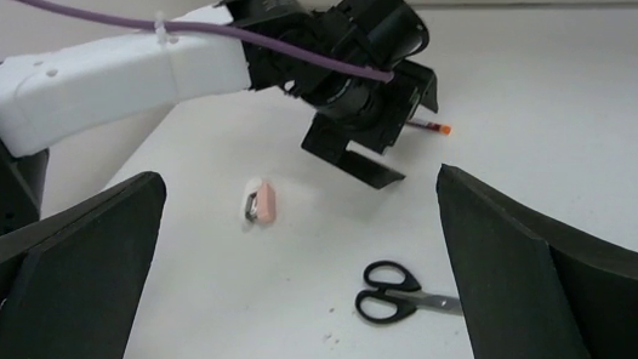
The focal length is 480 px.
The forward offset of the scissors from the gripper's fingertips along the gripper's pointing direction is 8 cm.
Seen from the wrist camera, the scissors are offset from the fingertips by 9 cm right.
